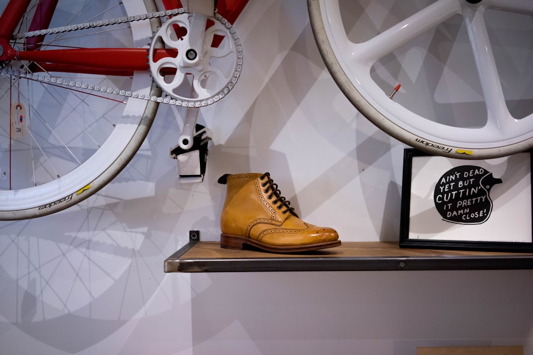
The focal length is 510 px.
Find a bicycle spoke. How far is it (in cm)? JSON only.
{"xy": [487, 69], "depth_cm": 110.9}
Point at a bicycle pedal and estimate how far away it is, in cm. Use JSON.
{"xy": [193, 157], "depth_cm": 119.6}
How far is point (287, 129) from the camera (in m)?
1.366
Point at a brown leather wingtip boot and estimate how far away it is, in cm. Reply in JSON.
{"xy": [266, 218], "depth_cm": 113.9}
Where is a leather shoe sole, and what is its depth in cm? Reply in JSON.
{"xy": [274, 249], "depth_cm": 110.2}
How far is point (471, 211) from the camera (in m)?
1.234
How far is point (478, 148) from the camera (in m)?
1.062
